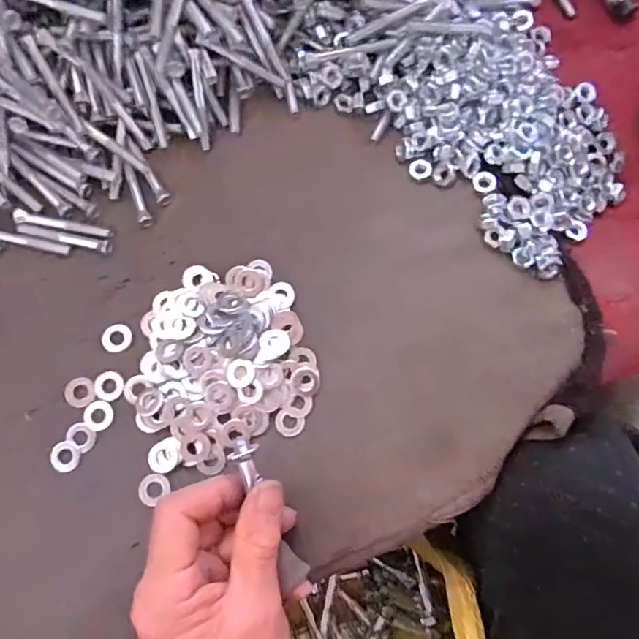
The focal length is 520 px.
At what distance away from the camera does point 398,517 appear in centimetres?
28.4

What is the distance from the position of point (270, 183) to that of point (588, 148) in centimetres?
20.3

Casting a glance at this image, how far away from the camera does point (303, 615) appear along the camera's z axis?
0.396 m

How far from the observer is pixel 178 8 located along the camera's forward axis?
300 mm

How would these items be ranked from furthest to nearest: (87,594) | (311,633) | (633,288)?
1. (311,633)
2. (633,288)
3. (87,594)

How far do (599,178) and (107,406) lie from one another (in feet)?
1.072

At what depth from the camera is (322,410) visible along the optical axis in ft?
0.981

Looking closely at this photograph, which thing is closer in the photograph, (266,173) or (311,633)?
(266,173)

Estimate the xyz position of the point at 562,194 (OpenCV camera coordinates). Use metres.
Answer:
(0.145, -0.075, 0.312)

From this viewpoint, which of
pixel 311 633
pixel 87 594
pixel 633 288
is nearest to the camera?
pixel 87 594

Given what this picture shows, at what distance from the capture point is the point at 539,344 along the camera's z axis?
0.292m

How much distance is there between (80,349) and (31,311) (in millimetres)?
39

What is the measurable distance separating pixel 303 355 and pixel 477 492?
4.76 inches

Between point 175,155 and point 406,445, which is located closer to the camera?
point 406,445

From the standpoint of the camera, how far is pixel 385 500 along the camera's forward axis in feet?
0.940

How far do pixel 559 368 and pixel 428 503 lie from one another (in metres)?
0.103

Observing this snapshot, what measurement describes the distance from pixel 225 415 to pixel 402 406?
0.100 m

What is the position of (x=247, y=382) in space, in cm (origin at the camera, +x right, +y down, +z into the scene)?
(-4.1, 3.6, 29.5)

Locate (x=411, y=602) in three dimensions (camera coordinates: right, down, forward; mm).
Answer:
(70, 215, 397)

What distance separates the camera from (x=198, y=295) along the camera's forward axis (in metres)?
0.308

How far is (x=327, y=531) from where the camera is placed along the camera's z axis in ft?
0.933

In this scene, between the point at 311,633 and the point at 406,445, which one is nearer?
the point at 406,445

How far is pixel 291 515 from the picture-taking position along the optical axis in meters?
0.275
